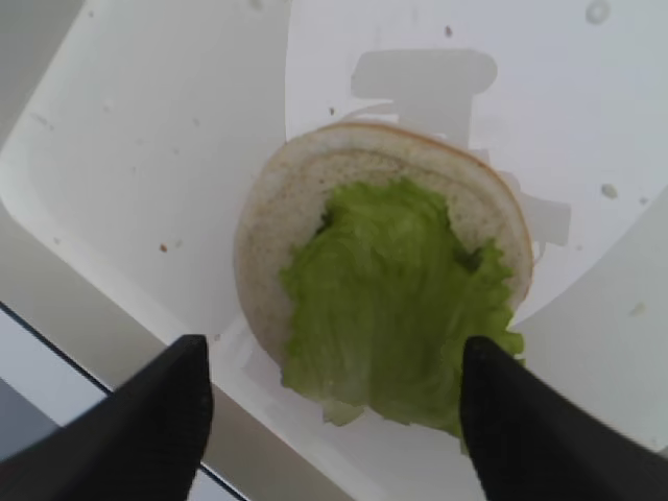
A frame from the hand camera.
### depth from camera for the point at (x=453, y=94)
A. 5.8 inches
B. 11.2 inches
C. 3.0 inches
A

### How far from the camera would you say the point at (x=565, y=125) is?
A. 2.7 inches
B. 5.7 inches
B

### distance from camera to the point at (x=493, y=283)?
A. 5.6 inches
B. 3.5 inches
A

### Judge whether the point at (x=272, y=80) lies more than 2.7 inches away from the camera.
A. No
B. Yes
B

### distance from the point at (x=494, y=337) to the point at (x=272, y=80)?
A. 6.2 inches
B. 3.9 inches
B

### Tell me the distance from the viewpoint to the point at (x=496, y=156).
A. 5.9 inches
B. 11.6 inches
A

